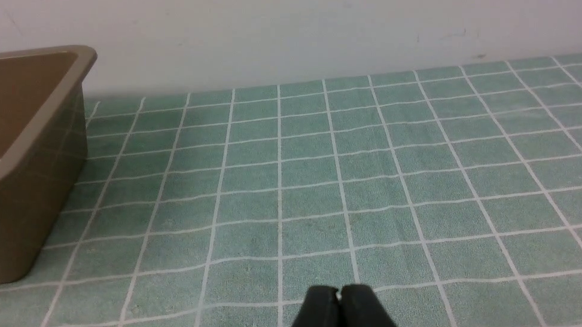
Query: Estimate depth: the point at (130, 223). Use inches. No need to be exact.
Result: around 15 in
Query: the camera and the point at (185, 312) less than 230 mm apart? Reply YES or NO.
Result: NO
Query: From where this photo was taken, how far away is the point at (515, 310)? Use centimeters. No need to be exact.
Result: around 29 cm
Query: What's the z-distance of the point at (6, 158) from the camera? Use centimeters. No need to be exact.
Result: around 31 cm
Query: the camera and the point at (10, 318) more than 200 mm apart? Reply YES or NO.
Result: YES
